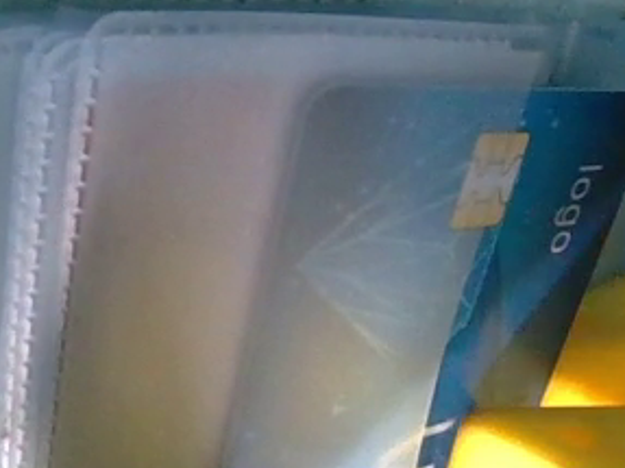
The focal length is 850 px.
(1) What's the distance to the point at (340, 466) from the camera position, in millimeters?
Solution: 100 mm
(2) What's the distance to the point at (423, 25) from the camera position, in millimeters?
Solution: 83 mm
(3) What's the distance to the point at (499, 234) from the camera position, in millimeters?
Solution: 100 mm
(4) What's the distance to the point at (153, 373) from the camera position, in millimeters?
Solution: 77 mm
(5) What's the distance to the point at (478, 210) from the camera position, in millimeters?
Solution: 96 mm
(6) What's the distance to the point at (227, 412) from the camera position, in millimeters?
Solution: 85 mm
